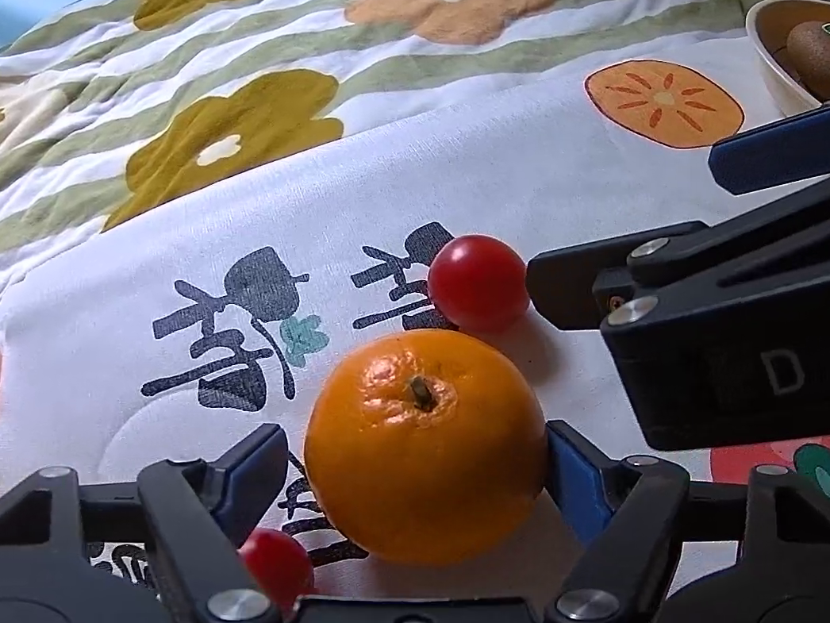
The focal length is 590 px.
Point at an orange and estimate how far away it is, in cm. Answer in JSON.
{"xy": [424, 445], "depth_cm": 11.6}
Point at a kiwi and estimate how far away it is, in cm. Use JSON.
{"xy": [824, 56], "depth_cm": 23.9}
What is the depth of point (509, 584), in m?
0.143
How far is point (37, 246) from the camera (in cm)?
53.2
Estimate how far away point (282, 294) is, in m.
0.213
